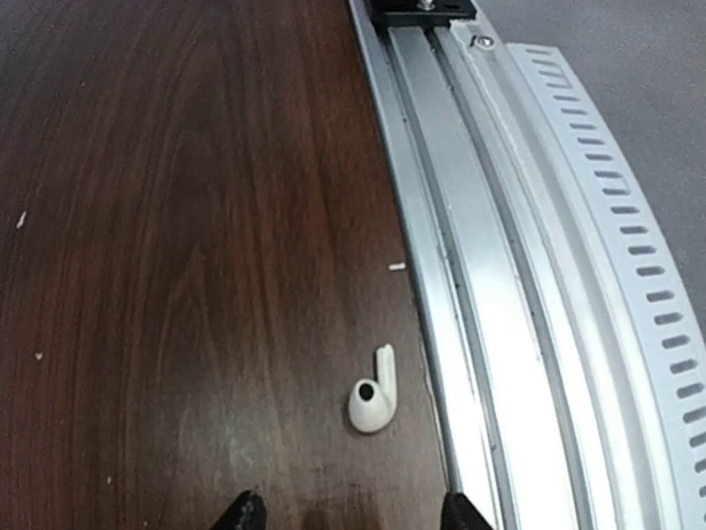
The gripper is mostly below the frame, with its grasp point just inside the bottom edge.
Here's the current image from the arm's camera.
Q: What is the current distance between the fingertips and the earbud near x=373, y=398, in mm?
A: About 50 mm
